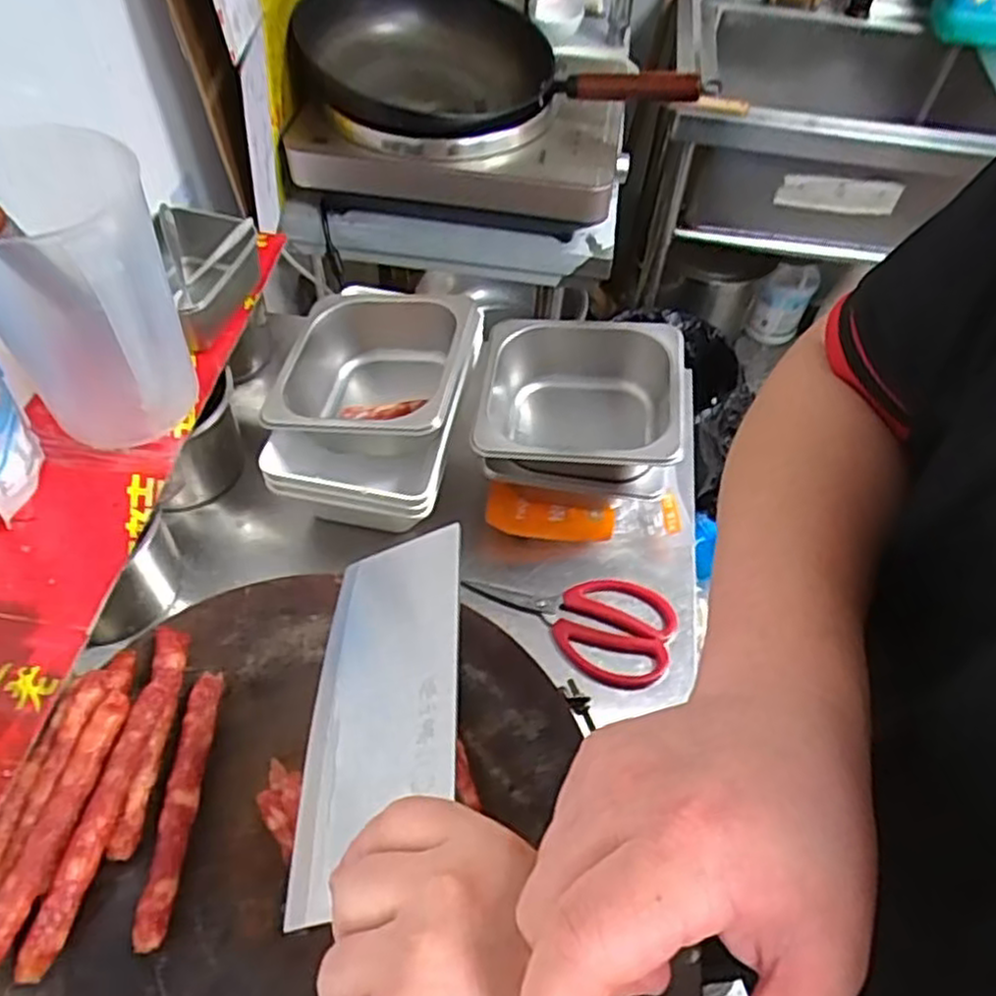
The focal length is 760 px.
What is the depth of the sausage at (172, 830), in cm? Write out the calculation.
Opposite edges: (212, 673), (144, 955)
Actual size ≈ 18.1 cm
Size in pixels = √((212 - 144)² + (955 - 673)²) = 290 px
Depth = focal length · actual size / size in pixels = 760 · 18.1 / 290 = 47.4 cm
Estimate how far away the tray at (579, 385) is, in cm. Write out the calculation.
Opposite edges: (480, 393), (685, 394)
Actual size ≈ 18.2 cm
Size in pixels = √((685 - 480)² + (394 - 393)²) = 205 px
Depth = focal length · actual size / size in pixels = 760 · 18.2 / 205 = 67.5 cm
